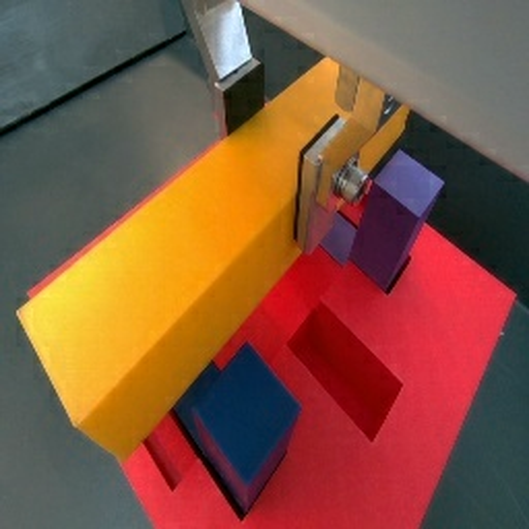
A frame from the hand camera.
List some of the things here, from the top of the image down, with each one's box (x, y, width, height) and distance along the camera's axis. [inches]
- purple block: [349, 151, 95, 140], 7.0 in
- purple block: [322, 215, 35, 49], 9.6 in
- red board: [124, 227, 391, 302], 7.8 in
- blue block: [194, 343, 106, 169], 4.6 in
- blue block: [174, 364, 47, 86], 7.4 in

